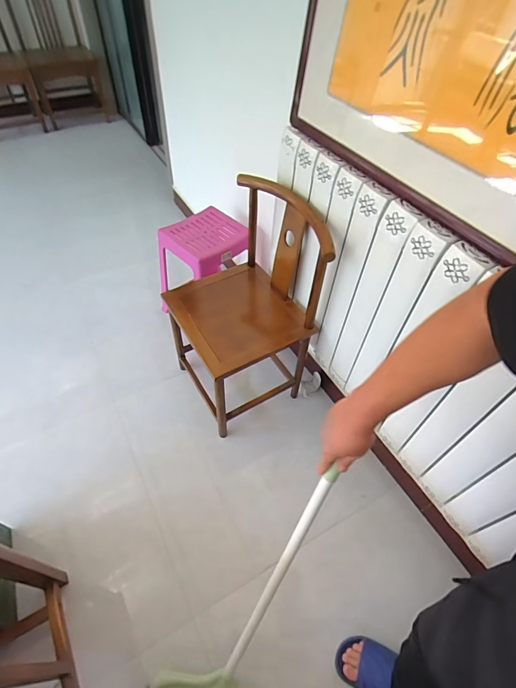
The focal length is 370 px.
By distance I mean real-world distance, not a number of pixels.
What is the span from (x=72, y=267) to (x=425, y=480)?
1963mm

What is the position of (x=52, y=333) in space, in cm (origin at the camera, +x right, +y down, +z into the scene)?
(-104.1, -5.2, 187.0)

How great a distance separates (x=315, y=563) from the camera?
1.14 metres

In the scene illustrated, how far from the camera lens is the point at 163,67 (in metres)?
1.95

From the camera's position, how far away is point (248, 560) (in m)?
1.16

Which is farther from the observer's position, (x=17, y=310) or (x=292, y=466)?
(x=17, y=310)

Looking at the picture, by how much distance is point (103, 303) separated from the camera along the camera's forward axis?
6.606ft

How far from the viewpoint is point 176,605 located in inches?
43.04

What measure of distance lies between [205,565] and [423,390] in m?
1.00

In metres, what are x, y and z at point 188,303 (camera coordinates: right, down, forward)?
(-0.241, -0.140, 1.273)

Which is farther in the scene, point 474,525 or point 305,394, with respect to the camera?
point 305,394

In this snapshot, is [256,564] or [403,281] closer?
[403,281]

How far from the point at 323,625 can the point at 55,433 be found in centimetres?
111.8

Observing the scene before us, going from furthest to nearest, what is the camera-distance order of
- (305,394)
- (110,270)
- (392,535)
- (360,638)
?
(110,270) → (305,394) → (392,535) → (360,638)

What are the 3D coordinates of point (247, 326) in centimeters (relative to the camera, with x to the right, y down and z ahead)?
(-3.4, -5.9, 122.7)

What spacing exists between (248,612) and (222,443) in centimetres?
54.0

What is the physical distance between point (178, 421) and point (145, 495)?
0.933 feet

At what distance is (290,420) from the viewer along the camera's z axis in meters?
1.51

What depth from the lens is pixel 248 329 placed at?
3.984 feet

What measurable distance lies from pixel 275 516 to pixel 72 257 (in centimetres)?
177.9

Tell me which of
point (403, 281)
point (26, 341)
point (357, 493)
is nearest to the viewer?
point (403, 281)

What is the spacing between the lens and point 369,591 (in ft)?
3.64

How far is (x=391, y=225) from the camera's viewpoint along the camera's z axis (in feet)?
2.61
